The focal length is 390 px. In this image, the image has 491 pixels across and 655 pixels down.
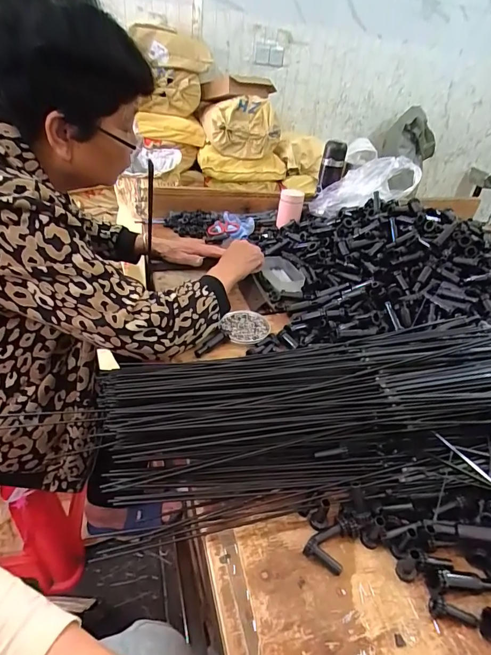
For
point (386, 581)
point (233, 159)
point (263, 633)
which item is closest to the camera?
point (263, 633)

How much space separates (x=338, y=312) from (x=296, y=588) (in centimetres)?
46.1

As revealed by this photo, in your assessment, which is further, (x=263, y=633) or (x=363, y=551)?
(x=363, y=551)

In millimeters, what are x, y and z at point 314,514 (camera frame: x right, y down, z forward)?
(73, 198, 414)

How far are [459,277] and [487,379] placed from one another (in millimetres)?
297

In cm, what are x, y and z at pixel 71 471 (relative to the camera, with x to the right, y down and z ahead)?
(-33.1, 27.3, 74.2)

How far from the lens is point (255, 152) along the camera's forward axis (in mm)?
2038

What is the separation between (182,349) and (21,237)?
0.261m

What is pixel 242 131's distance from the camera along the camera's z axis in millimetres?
1946

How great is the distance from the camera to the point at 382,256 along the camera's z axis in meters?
0.785

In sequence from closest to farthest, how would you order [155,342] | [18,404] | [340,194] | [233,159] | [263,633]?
1. [263,633]
2. [155,342]
3. [18,404]
4. [340,194]
5. [233,159]

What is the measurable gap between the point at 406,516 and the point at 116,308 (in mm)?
435

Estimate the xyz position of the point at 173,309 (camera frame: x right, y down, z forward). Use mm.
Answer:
(-107, -27, 585)

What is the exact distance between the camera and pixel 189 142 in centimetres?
212.9

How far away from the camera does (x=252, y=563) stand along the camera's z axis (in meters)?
0.373

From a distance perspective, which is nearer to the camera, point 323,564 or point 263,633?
point 263,633

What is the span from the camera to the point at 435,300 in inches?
27.47

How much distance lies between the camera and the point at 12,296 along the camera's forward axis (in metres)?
0.519

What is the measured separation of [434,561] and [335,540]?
9.5cm

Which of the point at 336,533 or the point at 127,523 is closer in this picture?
the point at 336,533

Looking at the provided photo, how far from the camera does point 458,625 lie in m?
0.345

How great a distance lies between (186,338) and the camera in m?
0.600

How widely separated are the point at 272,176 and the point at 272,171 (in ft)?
0.081
